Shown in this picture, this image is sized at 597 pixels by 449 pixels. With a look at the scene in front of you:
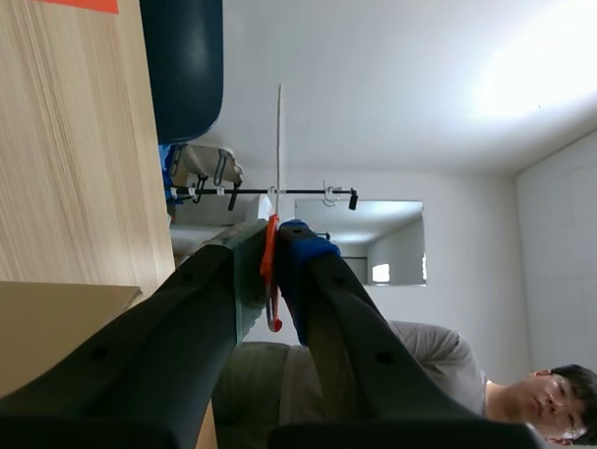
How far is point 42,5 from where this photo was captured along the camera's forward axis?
11.13 inches

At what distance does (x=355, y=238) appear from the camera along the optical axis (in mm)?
2876

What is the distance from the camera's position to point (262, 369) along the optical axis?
112.0 centimetres

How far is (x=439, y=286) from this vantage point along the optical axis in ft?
7.844

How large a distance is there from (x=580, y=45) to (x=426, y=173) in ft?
4.181

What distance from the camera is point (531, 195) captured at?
7.507 feet

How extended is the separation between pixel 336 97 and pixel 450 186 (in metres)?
1.202

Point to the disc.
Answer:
(278, 147)

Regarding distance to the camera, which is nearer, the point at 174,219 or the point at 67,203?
the point at 67,203

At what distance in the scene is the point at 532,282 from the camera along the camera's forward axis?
89.42 inches

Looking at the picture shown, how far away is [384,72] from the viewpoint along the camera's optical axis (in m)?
1.446

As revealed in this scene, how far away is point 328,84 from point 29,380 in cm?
154.5

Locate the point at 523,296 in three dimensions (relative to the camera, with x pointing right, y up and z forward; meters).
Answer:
(1.409, -0.453, 2.344)

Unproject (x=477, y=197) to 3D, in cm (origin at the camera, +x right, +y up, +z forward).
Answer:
(116.1, 17.5, 244.7)

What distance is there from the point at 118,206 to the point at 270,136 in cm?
168.1

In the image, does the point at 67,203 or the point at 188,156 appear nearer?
the point at 67,203

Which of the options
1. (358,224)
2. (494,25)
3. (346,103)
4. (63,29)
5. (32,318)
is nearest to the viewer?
(32,318)

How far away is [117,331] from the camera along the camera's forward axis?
6.8 cm
